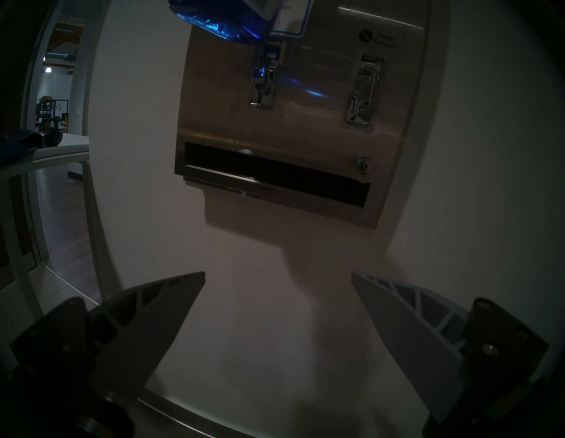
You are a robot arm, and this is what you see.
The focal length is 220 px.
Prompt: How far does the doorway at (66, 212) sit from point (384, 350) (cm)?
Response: about 322.4 cm

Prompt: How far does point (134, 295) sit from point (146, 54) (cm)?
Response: about 45.7 cm

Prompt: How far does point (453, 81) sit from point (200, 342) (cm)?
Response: about 72.7 cm

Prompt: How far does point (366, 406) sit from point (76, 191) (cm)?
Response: about 383.8 cm

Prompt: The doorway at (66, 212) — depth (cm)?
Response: about 210.7 cm

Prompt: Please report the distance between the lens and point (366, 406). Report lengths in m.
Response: about 0.446 m

